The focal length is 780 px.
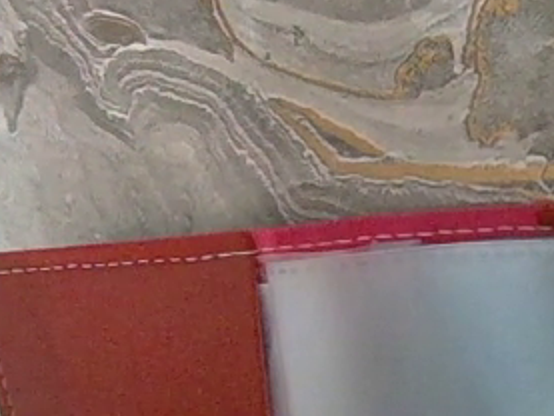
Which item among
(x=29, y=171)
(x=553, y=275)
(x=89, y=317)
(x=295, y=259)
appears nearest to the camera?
(x=553, y=275)

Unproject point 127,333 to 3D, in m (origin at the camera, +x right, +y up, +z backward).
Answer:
(-0.026, -0.022, -0.141)

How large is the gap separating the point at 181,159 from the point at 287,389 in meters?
0.043

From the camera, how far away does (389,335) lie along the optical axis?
0.108 m

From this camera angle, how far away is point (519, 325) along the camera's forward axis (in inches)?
3.74

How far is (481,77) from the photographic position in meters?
0.094

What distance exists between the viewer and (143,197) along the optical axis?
0.146 metres

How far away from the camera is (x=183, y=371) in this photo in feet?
0.442

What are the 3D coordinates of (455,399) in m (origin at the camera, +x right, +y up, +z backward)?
(0.024, -0.026, -0.103)

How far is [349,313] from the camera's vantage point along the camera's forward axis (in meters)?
0.112

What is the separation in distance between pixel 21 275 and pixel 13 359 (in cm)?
1.6

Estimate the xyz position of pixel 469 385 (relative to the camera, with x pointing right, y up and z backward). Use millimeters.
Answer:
(26, -24, -101)

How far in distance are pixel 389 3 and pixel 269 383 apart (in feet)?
0.197

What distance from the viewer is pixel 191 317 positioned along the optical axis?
0.132 meters

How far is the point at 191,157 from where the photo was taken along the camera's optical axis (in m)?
0.135

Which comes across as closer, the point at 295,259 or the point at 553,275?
the point at 553,275

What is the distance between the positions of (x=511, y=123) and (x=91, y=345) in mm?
88

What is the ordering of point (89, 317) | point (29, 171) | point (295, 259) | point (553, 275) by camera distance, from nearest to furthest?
point (553, 275)
point (295, 259)
point (89, 317)
point (29, 171)

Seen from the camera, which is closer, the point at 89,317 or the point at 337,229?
the point at 337,229

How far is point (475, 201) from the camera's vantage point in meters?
0.098

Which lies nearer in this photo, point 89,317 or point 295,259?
point 295,259

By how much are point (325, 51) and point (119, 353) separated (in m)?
0.067

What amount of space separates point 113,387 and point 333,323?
51 mm
